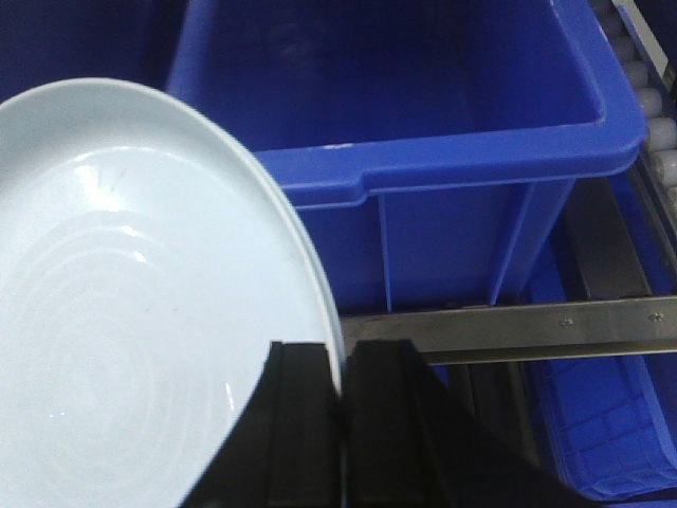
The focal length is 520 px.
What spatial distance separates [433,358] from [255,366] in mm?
257

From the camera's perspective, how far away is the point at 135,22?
52.1 cm

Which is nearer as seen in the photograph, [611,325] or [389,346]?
[389,346]

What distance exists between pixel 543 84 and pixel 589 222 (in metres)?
0.128

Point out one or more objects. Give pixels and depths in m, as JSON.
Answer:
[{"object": "plate", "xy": [138, 318], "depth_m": 0.146}, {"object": "blue bin", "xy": [423, 128], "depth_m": 0.476}]

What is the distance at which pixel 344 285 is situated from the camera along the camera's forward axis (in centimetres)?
32.1

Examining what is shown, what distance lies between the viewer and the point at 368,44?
543mm

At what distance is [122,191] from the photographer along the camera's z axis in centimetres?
15.2

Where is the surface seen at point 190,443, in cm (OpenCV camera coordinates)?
(-3.8, 5.4, 13.6)

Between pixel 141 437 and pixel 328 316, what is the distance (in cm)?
7.0

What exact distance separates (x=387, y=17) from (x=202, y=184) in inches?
18.98

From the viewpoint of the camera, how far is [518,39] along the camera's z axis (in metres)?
0.320

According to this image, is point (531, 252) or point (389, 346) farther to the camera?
point (531, 252)

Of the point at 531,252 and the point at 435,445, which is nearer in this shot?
the point at 435,445

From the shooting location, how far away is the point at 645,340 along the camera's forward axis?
0.357 m

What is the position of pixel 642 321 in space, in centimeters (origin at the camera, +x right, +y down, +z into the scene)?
(19.9, 5.5, 34.6)

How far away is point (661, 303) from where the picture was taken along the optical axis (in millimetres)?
336

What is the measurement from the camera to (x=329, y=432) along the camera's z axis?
8.5cm
